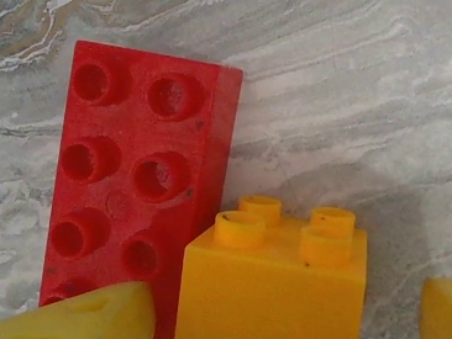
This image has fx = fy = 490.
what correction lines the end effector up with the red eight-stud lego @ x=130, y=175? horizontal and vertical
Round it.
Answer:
Jog 3 cm left and 2 cm up.
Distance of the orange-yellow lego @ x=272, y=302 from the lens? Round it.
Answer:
8 cm or so.
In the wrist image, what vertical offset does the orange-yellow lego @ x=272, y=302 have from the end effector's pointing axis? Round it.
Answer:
Offset is 1 cm up.
